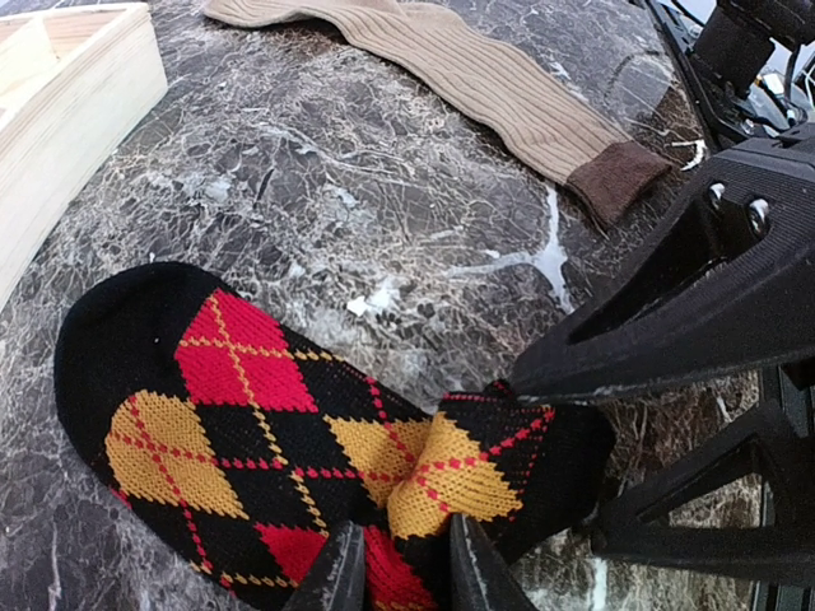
I need the distance from the fingertips to the argyle sock near (238, 435). In millimetres, please.
Answer: 52
To get my fingers lined up with the wooden tray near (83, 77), which way and how far do I move sideways, in millimetres? Use signs: + is right.
Answer: -129
How far do you have to raise or lower the gripper, in its own frame, to point straight at the wooden tray, in millimetres? Count down as positive.
Answer: -120
is the beige striped sock near (481, 75) left of the jaws
Answer: no
how far ahead along the gripper direction is the wooden tray
In millimetres, please.
Answer: 91
To get the beige striped sock near (481, 75) straight ahead of the gripper, up or down in its camera view?
Answer: up
